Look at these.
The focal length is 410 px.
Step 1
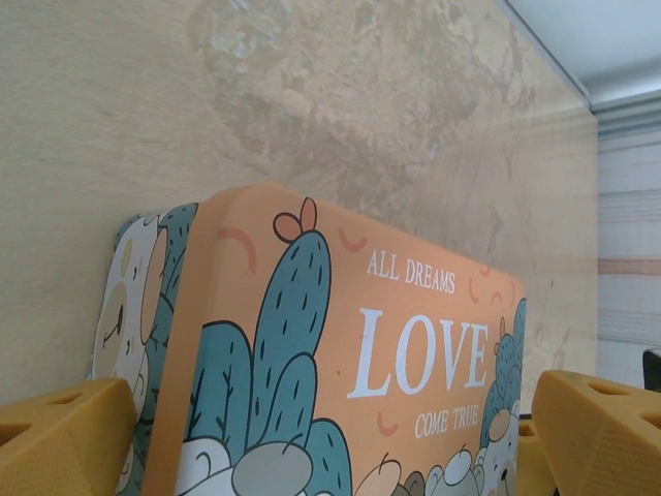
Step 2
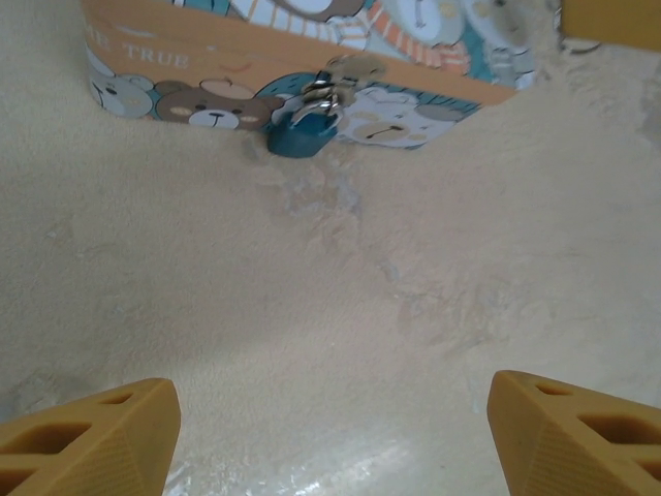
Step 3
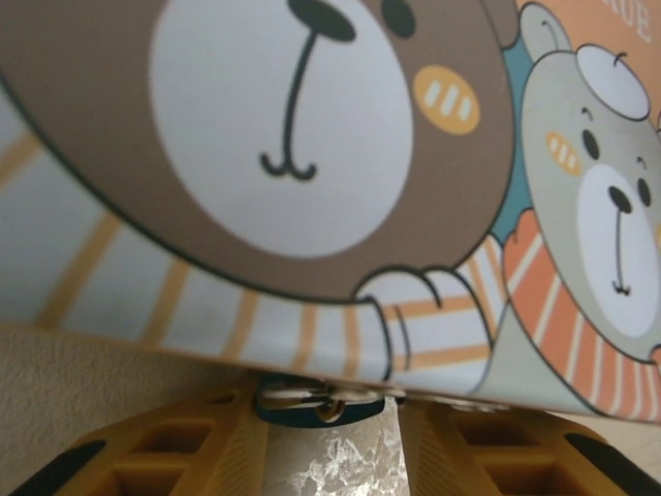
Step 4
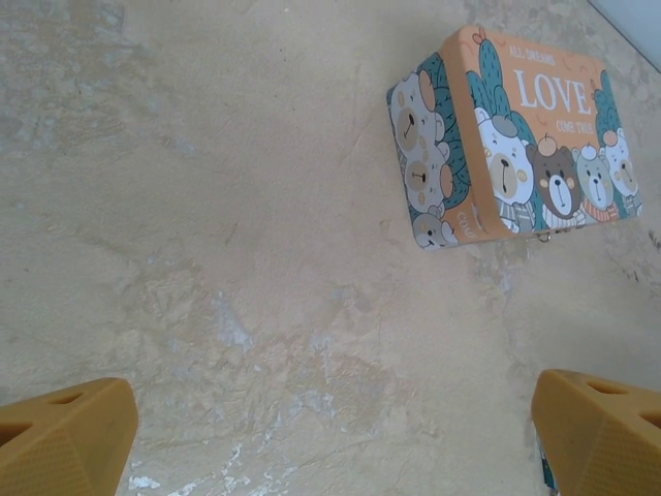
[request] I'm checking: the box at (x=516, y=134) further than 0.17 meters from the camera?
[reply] Yes.
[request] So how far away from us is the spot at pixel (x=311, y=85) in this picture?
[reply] 0.266 meters.
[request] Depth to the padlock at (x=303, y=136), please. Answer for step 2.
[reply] 0.176 meters.
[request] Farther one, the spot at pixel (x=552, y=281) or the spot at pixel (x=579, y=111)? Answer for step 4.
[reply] The spot at pixel (x=552, y=281).
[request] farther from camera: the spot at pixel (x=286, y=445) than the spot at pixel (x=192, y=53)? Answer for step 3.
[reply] Yes.
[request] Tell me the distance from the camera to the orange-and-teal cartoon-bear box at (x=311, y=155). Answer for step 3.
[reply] 0.036 meters.
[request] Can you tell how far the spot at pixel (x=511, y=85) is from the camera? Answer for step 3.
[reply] 0.048 meters.
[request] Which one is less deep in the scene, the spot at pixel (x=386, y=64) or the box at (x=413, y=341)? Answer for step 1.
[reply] The box at (x=413, y=341).
